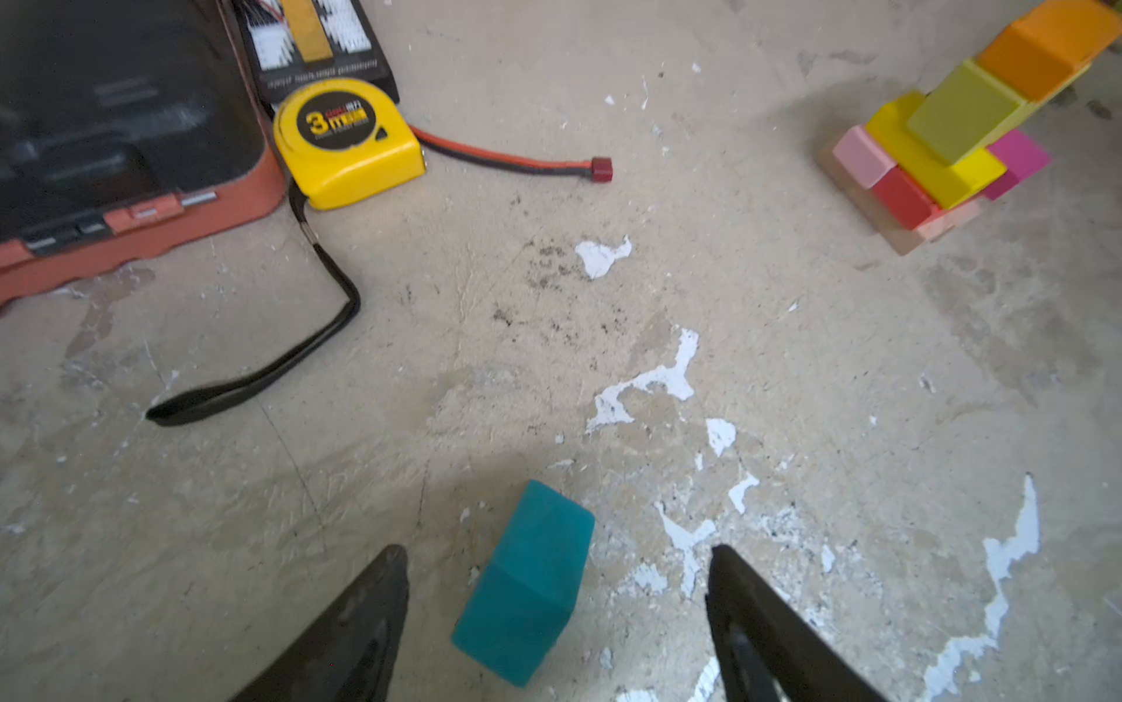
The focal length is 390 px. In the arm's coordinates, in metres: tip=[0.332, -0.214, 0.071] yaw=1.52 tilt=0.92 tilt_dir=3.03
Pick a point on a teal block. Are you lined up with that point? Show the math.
Teal block: at (525, 584)
Where the gripper would land, going straight down: (547, 568)
Offset right in the image ≈ -0.007 m
Offset up in the image ≈ -0.003 m
Image right, in the arm's axes = (cos(yaw), sin(yaw)) = (cos(1.52), sin(1.52)) = (0.051, 0.999)
Image up, in the arm's axes = (-sin(yaw), cos(yaw)) = (-0.999, 0.051)
Move = offset right · image right + offset up · image up = -0.007 · (0.051, 0.999) + (-0.003) · (-0.999, 0.051) = (0.003, -0.007) m
Target = tip + move = (0.332, -0.214) + (0.003, -0.007) = (0.335, -0.221) m
Distance to move = √(0.003² + (-0.007)²) = 0.008 m
Lined up (within 0.02 m)? 0.008 < 0.02, so yes
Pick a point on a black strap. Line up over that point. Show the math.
Black strap: at (255, 376)
Where the gripper would land, going straight down: (547, 568)
Offset right in the image ≈ -0.118 m
Offset up in the image ≈ 0.066 m
Image right, in the arm's axes = (cos(yaw), sin(yaw)) = (cos(1.52), sin(1.52)) = (0.051, 0.999)
Image up, in the arm's axes = (-sin(yaw), cos(yaw)) = (-0.999, 0.051)
Move = offset right · image right + offset up · image up = -0.118 · (0.051, 0.999) + 0.066 · (-0.999, 0.051) = (-0.072, -0.115) m
Target = tip + move = (0.332, -0.214) + (-0.072, -0.115) = (0.260, -0.329) m
Distance to move = √((-0.072)² + (-0.115)²) = 0.136 m
Lined up before the move (within 0.02 m)? 0.136 ≥ 0.02, so no
